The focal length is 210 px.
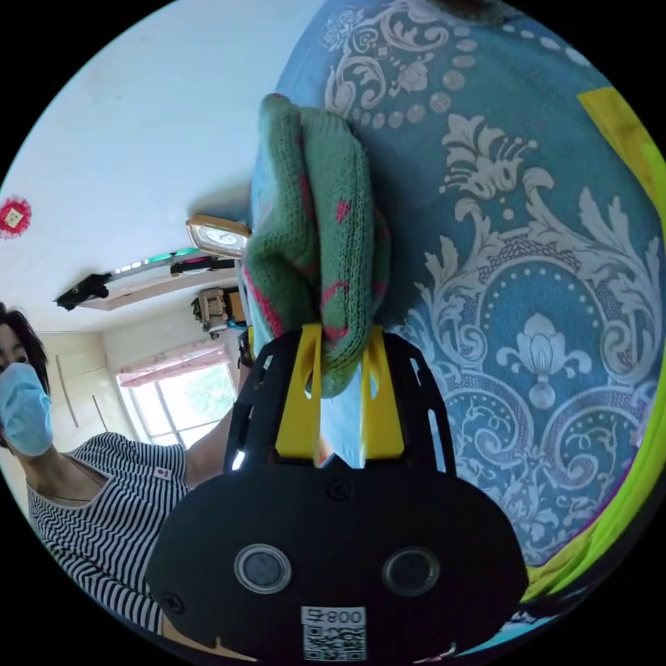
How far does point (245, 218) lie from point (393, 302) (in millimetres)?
1508

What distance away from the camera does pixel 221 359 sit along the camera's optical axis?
13.027 feet

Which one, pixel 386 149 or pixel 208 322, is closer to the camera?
pixel 386 149

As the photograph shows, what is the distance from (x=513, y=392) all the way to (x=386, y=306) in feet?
0.628

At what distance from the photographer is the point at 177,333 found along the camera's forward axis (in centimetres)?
357.0

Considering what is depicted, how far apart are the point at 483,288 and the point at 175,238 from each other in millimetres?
1879

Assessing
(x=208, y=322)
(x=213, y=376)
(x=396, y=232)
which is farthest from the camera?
(x=213, y=376)

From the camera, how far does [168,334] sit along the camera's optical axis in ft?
11.443

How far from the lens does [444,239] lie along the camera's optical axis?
0.561ft

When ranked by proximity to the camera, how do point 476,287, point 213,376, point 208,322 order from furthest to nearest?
point 213,376
point 208,322
point 476,287

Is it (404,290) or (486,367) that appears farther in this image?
(404,290)

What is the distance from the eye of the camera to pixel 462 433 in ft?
0.667

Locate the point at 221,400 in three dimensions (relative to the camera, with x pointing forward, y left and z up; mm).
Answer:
(4327, 2643, -1601)

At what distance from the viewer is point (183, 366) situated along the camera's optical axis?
361.7 centimetres

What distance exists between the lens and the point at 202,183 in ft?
2.604

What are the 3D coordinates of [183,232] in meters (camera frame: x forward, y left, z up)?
(1.207, 1.142, 0.748)

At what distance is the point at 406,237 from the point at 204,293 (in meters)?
3.606

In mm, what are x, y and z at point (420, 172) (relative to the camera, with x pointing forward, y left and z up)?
(164, -91, 169)

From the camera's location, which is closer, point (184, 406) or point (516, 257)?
point (516, 257)

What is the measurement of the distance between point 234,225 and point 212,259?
0.737m

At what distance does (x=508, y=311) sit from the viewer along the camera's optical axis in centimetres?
13.3

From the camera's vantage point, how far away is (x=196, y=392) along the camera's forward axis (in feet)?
13.322

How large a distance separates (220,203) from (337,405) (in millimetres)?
1351
